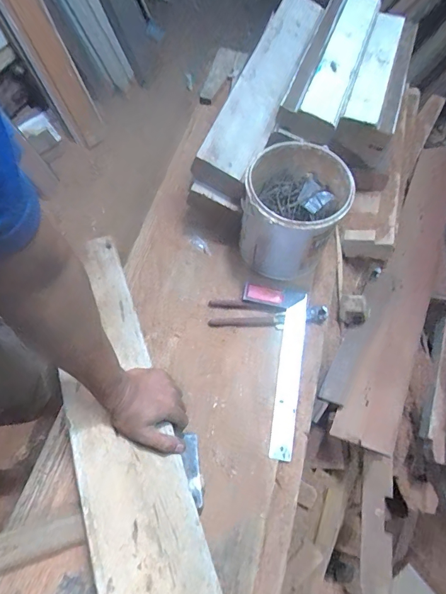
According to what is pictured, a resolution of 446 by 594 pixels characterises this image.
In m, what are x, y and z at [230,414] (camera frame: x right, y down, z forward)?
(0.013, 0.202, 0.649)

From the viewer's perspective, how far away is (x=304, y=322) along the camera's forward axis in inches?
28.20

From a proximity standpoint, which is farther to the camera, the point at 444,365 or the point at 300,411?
the point at 444,365

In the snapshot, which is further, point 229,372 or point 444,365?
point 444,365

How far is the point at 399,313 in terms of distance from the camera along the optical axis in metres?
0.81

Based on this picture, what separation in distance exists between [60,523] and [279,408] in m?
0.37

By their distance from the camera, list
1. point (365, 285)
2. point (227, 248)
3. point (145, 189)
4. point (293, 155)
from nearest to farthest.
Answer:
1. point (293, 155)
2. point (227, 248)
3. point (365, 285)
4. point (145, 189)

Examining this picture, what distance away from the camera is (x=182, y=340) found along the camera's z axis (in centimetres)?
69.8

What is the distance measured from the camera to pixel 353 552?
3.321 feet

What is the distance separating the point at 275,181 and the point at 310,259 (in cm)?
15.9

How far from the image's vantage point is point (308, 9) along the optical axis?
89.3cm

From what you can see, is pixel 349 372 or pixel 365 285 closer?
pixel 349 372

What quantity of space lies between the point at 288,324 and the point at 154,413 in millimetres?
303

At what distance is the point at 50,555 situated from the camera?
1.767 feet

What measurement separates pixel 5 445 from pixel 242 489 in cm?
84.5

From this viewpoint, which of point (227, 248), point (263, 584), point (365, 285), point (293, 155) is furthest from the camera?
point (365, 285)

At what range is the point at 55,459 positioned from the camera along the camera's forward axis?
602mm

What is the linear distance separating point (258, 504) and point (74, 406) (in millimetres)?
323

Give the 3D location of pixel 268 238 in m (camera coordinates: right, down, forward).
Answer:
(0.078, -0.100, 0.649)

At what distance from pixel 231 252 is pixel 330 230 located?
0.21 meters

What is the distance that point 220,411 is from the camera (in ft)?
2.13

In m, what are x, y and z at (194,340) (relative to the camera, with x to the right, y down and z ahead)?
(-0.052, 0.081, 0.698)

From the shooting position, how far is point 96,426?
1.839 feet
